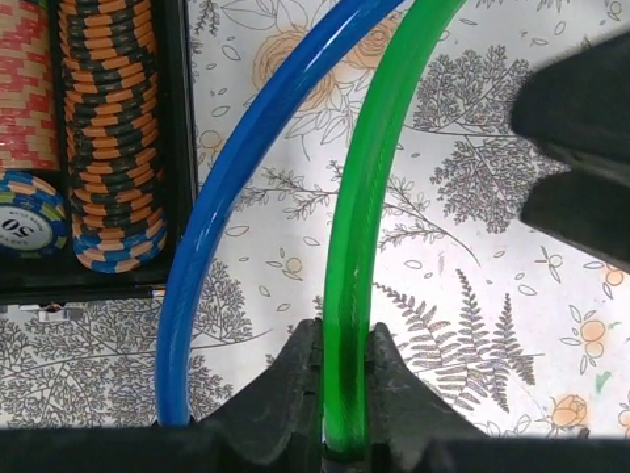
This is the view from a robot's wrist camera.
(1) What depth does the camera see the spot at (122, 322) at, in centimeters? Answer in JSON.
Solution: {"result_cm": 27.8}
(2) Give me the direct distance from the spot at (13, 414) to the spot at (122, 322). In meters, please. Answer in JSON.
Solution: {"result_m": 0.070}
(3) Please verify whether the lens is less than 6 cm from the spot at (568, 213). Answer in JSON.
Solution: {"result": false}
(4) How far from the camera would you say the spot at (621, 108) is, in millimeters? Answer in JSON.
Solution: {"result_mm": 87}
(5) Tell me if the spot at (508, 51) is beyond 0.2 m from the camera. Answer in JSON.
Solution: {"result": true}
